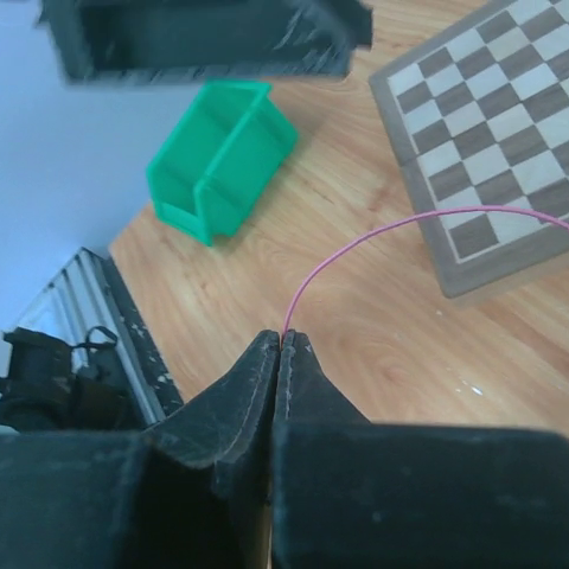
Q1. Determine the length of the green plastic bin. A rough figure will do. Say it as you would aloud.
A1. Eight inches

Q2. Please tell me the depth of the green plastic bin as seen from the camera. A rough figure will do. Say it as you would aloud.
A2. Twenty-one inches

